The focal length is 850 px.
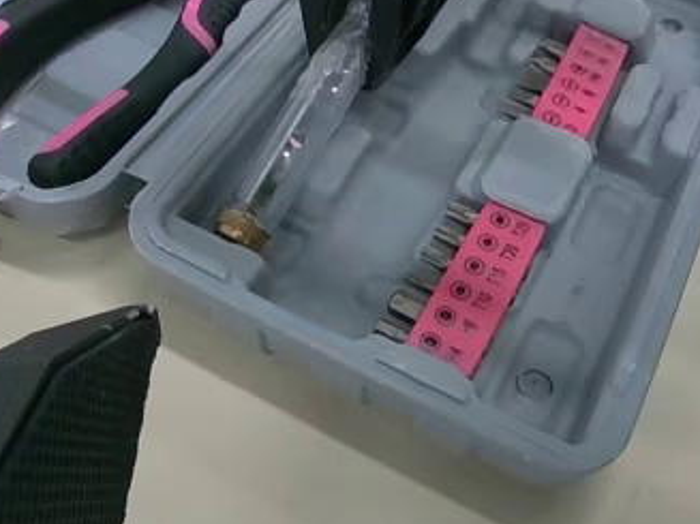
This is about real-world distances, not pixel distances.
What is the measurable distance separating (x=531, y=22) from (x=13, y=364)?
205 mm

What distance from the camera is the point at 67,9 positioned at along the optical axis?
228mm

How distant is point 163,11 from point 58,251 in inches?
3.23

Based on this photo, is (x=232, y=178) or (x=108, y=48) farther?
(x=108, y=48)

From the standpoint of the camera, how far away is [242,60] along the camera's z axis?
221 millimetres

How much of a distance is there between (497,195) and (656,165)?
0.048 metres

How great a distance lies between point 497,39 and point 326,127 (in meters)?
0.063

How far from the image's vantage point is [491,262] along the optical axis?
190mm

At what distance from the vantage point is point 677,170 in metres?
0.213

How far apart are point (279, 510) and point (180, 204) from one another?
0.071 meters

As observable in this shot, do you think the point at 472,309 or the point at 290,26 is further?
the point at 290,26

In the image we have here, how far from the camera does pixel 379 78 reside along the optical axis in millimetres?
212

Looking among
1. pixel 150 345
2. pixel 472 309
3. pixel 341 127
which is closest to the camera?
pixel 150 345

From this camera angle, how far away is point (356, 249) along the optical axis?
0.199 m

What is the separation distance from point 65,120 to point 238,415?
9.3 centimetres

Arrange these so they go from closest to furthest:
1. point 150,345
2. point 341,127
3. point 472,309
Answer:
1. point 150,345
2. point 472,309
3. point 341,127

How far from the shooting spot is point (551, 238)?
20.2 cm

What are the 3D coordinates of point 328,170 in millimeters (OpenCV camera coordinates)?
(-5, -23, 210)

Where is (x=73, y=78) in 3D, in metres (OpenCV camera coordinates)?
(-0.074, -0.049, 0.226)

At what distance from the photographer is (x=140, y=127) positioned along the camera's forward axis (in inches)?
8.27

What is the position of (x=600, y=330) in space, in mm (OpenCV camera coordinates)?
(58, 16, 194)

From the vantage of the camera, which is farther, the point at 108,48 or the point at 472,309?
the point at 108,48

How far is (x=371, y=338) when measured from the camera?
175 mm
